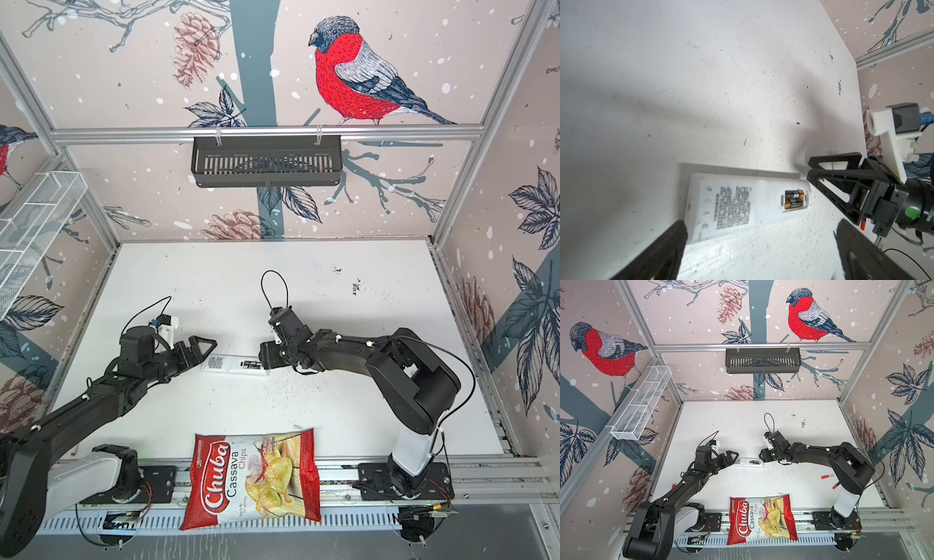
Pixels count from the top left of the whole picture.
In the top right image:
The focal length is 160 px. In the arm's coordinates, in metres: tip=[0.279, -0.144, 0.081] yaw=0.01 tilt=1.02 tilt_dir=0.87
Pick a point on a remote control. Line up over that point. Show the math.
Remote control: pixel (731, 206)
Spot straight below the gripper: (711, 214)
Error right in the image ≈ 0.018 m
Error up in the image ≈ 0.005 m
Image right, in the arm's axes = (cos(yaw), sin(yaw)) = (cos(0.01), sin(0.01)) = (1.000, 0.010)
Image up, in the arm's axes = (-sin(yaw), cos(yaw)) = (-0.010, 1.000)
Move = error right × image right + error up × image up = 0.018 × (1.000, 0.010) + 0.005 × (-0.010, 1.000) = (0.018, 0.005) m
Goal = tip + move = (0.279, -0.144) + (0.018, 0.005) = (0.297, -0.139) m
Length of the move = √(0.018² + 0.005²) = 0.019 m
Already lined up (within 0.02 m)? 0.019 < 0.02, so yes
